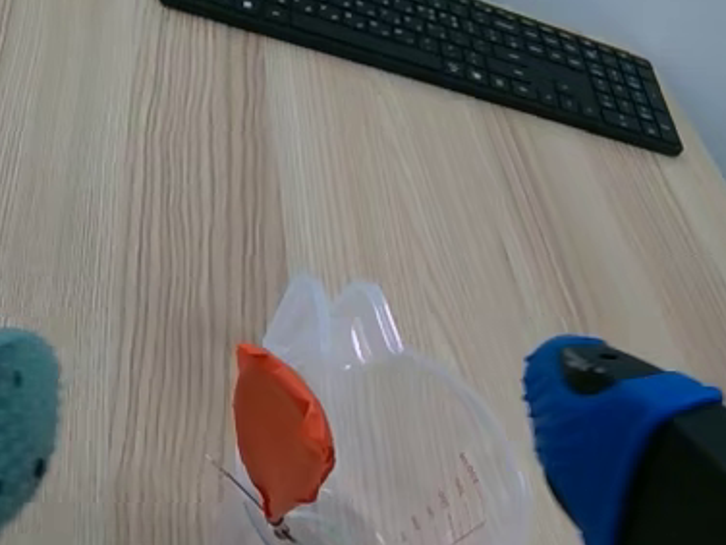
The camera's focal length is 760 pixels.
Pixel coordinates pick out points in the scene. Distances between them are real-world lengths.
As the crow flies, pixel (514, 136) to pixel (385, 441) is 334 mm.
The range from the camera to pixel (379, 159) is 468 mm.
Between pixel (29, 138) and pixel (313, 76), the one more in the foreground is pixel (29, 138).
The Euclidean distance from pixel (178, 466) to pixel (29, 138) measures 187 mm.
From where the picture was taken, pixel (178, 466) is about 286 mm away.
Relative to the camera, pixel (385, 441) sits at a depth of 271 mm.
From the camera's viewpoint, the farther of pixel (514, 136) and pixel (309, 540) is pixel (514, 136).
